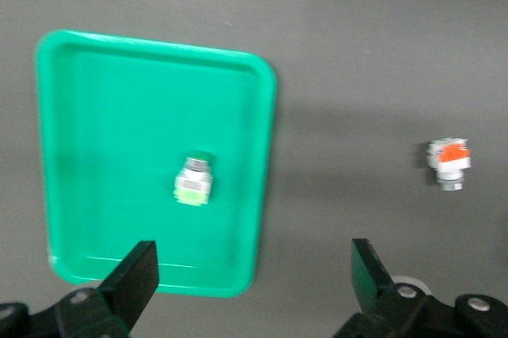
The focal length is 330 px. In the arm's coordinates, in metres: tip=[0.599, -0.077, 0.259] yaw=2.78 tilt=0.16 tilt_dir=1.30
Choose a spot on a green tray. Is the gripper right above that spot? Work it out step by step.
Green tray: pixel (112, 116)
Where the gripper would land: (265, 140)
Offset right in the picture: about -0.189 m
Offset up in the picture: about 0.028 m
Picture right, in the arm's axes = (cos(yaw), sin(yaw)) = (cos(2.78), sin(2.78)) = (-0.935, 0.354)
Picture up, in the arm's axes = (-sin(yaw), cos(yaw)) = (-0.354, -0.935)
Move = offset right * picture right + offset up * picture up = -0.189 * (-0.935, 0.354) + 0.028 * (-0.354, -0.935) = (0.167, -0.093) m
Target = tip + move = (0.599, -0.077) + (0.167, -0.093) = (0.766, -0.170) m
Length of the move = sqrt(0.167^2 + (-0.093)^2) = 0.191 m
Lined up (within 0.02 m)? 0.191 >= 0.02, so no
